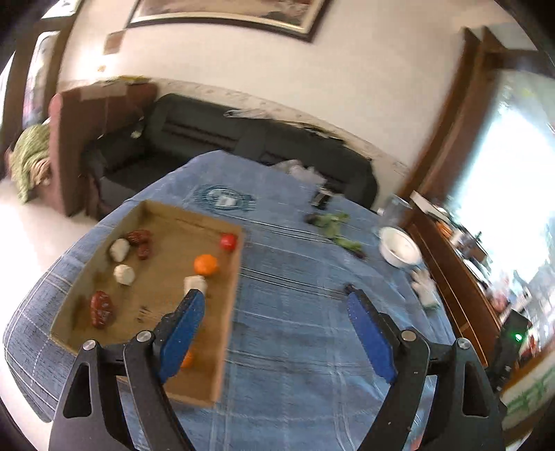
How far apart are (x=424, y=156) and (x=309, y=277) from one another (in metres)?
1.403

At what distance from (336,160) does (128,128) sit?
155.7 cm

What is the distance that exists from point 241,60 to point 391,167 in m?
1.481

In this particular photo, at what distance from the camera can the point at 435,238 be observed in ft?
2.852

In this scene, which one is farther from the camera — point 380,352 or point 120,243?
point 120,243

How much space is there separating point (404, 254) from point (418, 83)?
158.9 cm

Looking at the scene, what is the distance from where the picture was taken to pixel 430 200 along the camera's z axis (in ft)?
3.592

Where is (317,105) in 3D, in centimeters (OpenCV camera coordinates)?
(31.0, -96.0, 138.0)

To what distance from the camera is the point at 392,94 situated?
1231 millimetres

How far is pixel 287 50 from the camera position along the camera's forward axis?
1155 mm

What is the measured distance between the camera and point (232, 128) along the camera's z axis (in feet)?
4.277

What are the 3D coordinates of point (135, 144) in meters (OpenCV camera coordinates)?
(-0.982, -0.625, 1.157)

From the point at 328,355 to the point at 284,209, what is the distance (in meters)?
0.391

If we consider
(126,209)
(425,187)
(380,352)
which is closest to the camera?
(380,352)

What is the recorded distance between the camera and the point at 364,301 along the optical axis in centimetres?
9.9

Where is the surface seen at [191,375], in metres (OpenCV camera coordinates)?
(-0.097, 0.161, 0.189)

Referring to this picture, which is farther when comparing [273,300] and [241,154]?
[241,154]

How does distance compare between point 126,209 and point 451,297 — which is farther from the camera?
point 451,297

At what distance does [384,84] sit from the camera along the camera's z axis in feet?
3.930

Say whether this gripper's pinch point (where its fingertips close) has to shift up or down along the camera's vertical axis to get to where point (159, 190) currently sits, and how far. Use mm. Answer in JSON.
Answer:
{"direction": "up", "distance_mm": 133}

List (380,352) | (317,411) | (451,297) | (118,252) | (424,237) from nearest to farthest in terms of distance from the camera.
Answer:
(380,352) → (317,411) → (118,252) → (451,297) → (424,237)

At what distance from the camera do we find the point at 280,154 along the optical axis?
1358 millimetres

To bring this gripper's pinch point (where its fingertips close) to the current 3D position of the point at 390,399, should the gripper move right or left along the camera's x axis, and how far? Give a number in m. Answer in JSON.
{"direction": "right", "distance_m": 0.036}

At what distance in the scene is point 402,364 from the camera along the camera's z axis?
58 mm

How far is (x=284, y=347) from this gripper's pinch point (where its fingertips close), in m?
0.185

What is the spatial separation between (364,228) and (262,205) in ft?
1.168

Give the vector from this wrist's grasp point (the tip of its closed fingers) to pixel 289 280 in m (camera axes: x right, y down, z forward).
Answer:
(0.023, 0.050, 0.246)
